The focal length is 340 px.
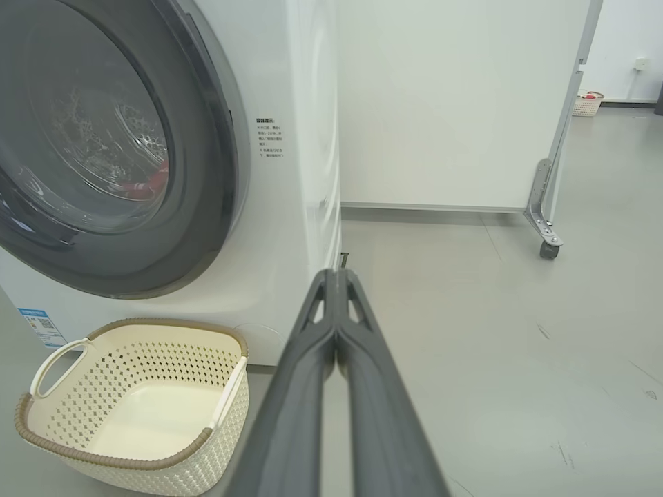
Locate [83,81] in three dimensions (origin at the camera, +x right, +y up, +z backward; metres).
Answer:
(-0.334, 0.225, -0.447)

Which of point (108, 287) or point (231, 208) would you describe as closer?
point (231, 208)

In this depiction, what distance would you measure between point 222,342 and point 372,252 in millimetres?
600

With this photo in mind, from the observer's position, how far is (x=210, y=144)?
1.247 ft

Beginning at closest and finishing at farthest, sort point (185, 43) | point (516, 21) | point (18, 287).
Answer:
point (185, 43) → point (18, 287) → point (516, 21)

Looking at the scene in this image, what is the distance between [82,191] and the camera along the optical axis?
51.7 cm

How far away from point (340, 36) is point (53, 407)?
1.03 meters

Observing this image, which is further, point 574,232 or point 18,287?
point 574,232

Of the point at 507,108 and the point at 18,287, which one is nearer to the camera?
the point at 18,287

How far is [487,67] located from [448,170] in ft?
0.92

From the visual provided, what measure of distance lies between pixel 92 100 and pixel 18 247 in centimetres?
25.0

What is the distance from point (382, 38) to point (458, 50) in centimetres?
19.9

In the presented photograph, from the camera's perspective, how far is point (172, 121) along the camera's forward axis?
38.4 cm

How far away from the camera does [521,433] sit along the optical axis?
53.5cm

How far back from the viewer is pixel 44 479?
0.48 m

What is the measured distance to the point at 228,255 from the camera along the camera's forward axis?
507 millimetres

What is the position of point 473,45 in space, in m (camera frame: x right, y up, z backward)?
(0.367, 0.526, -0.907)

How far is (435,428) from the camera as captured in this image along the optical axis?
1.801 ft

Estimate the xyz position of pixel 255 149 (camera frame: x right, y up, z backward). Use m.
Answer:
(-0.095, 0.123, -0.424)

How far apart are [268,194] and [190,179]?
0.10m

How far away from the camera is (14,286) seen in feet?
1.93

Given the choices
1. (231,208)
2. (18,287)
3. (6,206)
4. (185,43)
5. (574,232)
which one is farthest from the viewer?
(574,232)

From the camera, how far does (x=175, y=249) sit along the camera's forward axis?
0.45 metres
